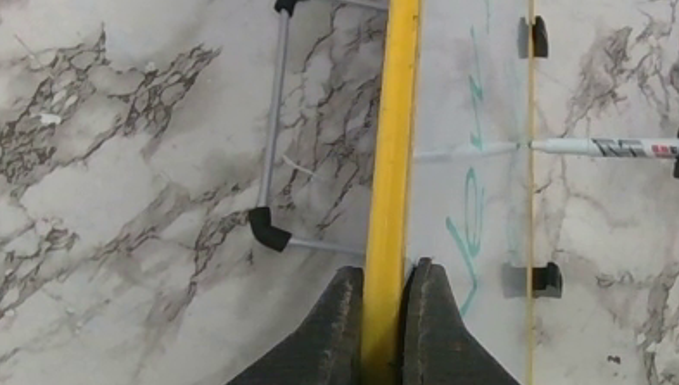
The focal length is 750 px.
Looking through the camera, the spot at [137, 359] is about 13 inches away.
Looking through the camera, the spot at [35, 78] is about 14 inches away.
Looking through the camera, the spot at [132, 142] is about 15 inches away.
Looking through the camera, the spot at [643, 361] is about 17 inches away.
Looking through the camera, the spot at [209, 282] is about 14 inches away.
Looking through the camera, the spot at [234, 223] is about 15 inches away.
